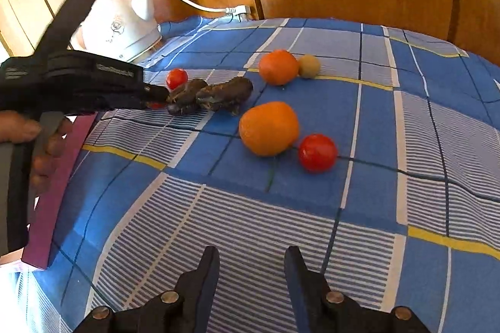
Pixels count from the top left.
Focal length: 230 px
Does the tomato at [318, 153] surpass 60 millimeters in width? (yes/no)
no
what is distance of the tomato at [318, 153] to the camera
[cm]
~14.2 centimeters
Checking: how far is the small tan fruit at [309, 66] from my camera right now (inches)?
~8.3 inches
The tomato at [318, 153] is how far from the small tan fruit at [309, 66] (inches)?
~4.9 inches
